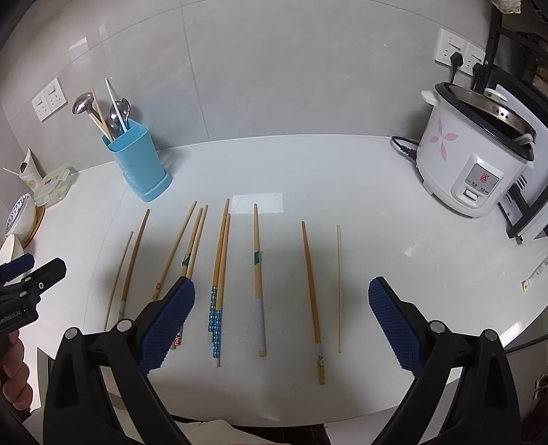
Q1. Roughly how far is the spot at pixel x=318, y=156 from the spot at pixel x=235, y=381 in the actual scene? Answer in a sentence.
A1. I'd say 43.7cm.

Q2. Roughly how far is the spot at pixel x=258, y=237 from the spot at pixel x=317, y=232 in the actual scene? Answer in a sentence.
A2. I'd say 9.3cm.

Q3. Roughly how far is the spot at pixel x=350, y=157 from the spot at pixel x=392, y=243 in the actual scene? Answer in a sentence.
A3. I'd say 21.8cm.

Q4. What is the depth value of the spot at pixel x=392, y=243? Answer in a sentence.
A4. It's 32.2cm away.

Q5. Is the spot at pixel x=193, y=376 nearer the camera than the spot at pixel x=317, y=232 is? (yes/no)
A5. yes

